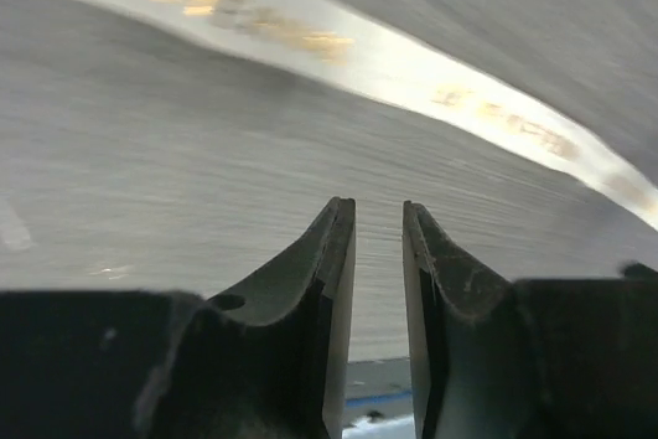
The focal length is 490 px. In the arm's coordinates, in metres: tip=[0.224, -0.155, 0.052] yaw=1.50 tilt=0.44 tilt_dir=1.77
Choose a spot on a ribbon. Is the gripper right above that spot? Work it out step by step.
Ribbon: pixel (398, 78)
Spot straight below the gripper: (328, 125)
Offset right in the picture ≈ 0.027 m
Offset up in the picture ≈ 0.013 m
Picture right, in the arm's axes = (cos(yaw), sin(yaw)) = (cos(1.50), sin(1.50)) = (0.071, 0.997)
Picture up, in the arm's axes = (-sin(yaw), cos(yaw)) = (-0.997, 0.071)
Move = offset right × picture right + offset up × picture up = 0.027 × (0.071, 0.997) + 0.013 × (-0.997, 0.071) = (-0.011, 0.028) m
Target = tip + move = (0.224, -0.155) + (-0.011, 0.028) = (0.213, -0.127) m
Length of the move = √((-0.011)² + 0.028²) = 0.030 m
Lined up (within 0.02 m)? 0.030 ≥ 0.02, so no
